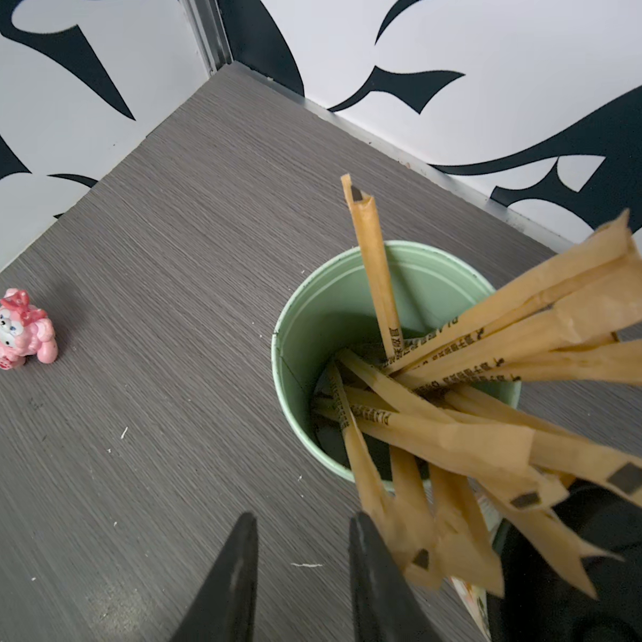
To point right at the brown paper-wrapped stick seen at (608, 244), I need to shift 3.3 in right and 2.4 in up.
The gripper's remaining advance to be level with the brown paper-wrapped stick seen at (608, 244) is 1.5 in.
